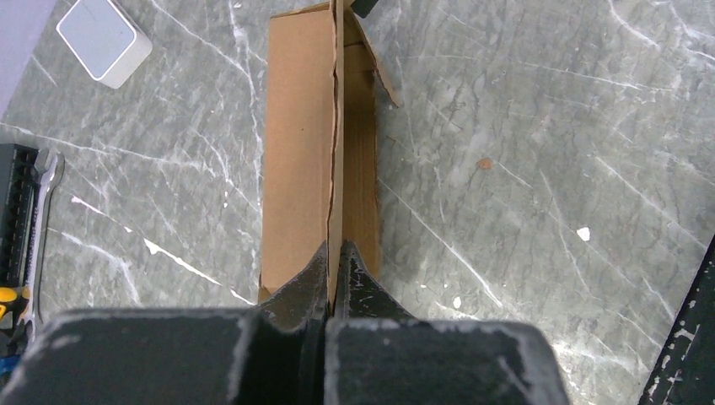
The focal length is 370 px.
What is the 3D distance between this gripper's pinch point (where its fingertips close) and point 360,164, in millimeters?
159

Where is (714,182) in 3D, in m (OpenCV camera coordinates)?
(0.249, -0.015, 0.251)

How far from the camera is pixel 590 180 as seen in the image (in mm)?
271

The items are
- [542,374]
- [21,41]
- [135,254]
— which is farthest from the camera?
[21,41]

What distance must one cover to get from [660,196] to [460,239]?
143 millimetres

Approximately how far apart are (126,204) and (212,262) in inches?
4.91

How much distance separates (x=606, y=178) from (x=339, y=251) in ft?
0.791

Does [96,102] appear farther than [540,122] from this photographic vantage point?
Yes

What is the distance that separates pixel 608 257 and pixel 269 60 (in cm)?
27.5

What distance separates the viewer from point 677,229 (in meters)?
0.253

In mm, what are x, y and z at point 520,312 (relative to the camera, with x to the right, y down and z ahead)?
(123, 81, 272)

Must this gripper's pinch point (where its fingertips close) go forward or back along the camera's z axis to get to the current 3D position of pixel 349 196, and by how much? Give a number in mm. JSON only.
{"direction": "forward", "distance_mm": 138}

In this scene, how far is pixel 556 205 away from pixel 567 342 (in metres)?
0.100

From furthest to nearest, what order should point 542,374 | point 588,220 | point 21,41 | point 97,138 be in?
point 21,41
point 97,138
point 588,220
point 542,374

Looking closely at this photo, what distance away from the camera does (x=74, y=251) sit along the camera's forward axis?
39.0 cm

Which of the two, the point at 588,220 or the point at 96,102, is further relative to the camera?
the point at 96,102

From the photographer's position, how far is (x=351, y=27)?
23.8cm

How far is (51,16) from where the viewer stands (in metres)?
0.446

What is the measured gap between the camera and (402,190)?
1.005 feet

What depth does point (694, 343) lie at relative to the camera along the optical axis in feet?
0.795

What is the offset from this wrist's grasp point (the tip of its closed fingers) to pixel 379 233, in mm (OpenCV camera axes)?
(25, 6, 157)

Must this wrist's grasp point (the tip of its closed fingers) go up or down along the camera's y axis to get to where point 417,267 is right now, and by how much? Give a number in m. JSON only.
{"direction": "down", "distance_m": 0.034}

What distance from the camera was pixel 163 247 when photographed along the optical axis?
361 mm

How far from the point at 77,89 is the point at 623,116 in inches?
21.67

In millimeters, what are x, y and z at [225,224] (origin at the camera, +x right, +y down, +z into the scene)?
(-125, 19, 346)

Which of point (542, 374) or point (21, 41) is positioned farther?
point (21, 41)

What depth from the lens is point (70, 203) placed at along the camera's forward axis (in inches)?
15.73
